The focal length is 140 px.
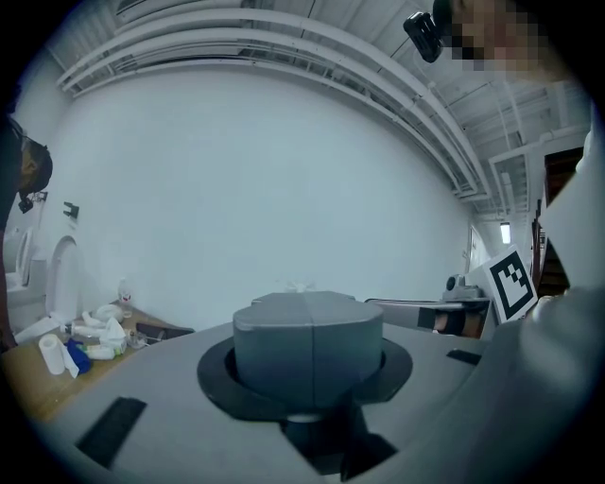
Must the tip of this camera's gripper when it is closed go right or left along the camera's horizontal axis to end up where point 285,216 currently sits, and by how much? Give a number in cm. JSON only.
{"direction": "left", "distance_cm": 10.4}

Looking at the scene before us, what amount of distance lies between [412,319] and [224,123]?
1152 millimetres

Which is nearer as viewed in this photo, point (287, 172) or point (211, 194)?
point (211, 194)

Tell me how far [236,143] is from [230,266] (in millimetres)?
699

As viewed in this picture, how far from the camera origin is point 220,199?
2.196ft

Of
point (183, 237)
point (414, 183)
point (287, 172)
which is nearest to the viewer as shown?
point (183, 237)

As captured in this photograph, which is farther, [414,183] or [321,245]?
[414,183]

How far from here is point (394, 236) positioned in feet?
3.213

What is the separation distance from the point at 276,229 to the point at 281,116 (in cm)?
75.5

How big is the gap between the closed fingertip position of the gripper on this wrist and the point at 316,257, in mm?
700

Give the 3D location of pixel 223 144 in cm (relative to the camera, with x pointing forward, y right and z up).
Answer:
(66.7, -45.7, 57.8)

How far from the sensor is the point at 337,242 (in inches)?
33.20

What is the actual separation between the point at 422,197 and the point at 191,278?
6.198 feet

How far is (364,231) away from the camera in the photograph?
89.8cm

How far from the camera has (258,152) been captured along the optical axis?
2.358 ft

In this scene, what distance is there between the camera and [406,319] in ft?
0.386

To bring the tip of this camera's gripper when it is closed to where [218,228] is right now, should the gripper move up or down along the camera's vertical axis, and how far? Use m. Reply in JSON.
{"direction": "up", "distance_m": 0.132}

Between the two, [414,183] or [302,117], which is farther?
[414,183]

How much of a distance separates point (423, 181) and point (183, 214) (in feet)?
6.484

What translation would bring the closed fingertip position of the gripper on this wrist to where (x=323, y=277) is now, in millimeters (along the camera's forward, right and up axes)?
(707, 115, -144)

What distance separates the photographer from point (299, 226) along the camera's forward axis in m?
0.781

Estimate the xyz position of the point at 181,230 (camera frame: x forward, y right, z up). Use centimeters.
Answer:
(60.8, -62.9, 7.0)

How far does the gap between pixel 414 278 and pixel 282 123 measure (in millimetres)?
1584

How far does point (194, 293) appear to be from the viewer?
615 mm

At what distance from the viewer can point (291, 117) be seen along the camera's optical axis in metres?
0.766

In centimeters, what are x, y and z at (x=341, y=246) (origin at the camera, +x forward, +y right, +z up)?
(85.1, 23.7, -1.5)

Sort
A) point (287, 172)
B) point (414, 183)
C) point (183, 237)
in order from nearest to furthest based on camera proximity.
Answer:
1. point (183, 237)
2. point (287, 172)
3. point (414, 183)
